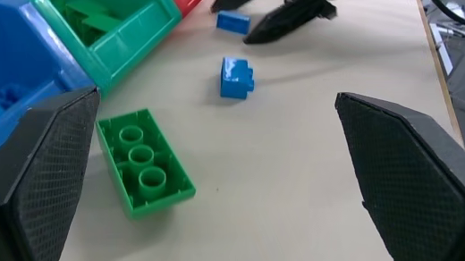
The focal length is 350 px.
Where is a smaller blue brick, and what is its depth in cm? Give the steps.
Pixel: (228, 21)
Edge pixels: (217, 18), (250, 26)
Apparent size = √((250 − 217)² + (26 − 18)²) = 34 px
Real size ≈ 3.1 cm
Distance from the camera = focal length × real size / apparent size = 350 × 3.1 / 34 = 31.9 cm
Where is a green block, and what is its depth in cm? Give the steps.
Pixel: (151, 181)
Edge pixels: (111, 173), (172, 149)
Apparent size = √((172 − 111)² + (173 − 149)²) = 66 px
Real size ≈ 3.1 cm
Distance from the camera = focal length × real size / apparent size = 350 × 3.1 / 66 = 16.4 cm
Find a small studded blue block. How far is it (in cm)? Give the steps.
Pixel: (236, 78)
Edge pixels: (221, 77), (252, 79)
Apparent size = √((252 − 221)² + (79 − 77)²) = 31 px
Real size ≈ 2.2 cm
Distance from the camera = focal length × real size / apparent size = 350 × 2.2 / 31 = 24.8 cm
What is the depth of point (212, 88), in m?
0.260
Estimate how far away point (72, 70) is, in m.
0.185
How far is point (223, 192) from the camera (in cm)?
18.7
